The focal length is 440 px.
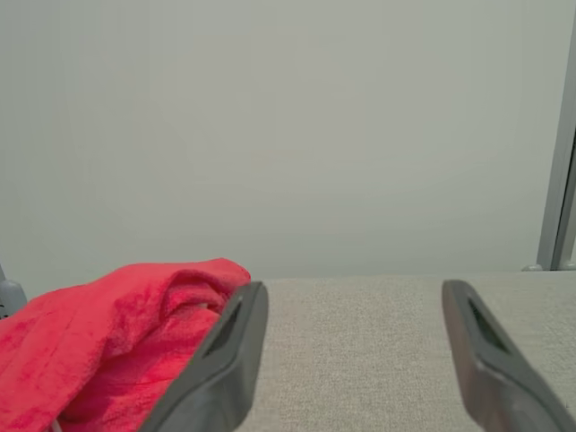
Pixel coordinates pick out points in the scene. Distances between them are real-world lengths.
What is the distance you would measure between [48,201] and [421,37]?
65.1 cm

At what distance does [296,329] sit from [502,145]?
0.477 m

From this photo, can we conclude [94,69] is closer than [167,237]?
Yes

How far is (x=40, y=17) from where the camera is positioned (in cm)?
70.0

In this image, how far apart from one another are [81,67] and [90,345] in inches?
22.70

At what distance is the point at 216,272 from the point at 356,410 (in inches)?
6.39

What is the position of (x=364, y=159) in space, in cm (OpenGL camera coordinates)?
(12.1, 8.8, -69.8)

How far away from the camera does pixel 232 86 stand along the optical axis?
2.279 ft

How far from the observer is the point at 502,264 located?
71.2 cm

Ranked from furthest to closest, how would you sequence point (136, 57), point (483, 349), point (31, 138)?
1. point (31, 138)
2. point (136, 57)
3. point (483, 349)

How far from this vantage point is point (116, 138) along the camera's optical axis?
2.453 ft

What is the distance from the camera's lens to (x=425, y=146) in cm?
67.7

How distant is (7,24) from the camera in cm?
71.0

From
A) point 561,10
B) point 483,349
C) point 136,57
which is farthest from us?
point 136,57

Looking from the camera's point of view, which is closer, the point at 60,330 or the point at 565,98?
the point at 60,330

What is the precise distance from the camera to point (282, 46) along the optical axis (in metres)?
0.665

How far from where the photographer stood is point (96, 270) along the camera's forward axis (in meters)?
0.834

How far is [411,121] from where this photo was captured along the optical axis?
66.8 centimetres

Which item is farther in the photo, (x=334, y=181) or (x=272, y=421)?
(x=334, y=181)

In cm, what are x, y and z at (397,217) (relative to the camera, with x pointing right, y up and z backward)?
(18.2, -0.2, -72.0)

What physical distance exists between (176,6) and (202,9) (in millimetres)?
35

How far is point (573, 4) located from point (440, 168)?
29.3 centimetres

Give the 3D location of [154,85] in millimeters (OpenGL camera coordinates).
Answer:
(-192, 190, -711)
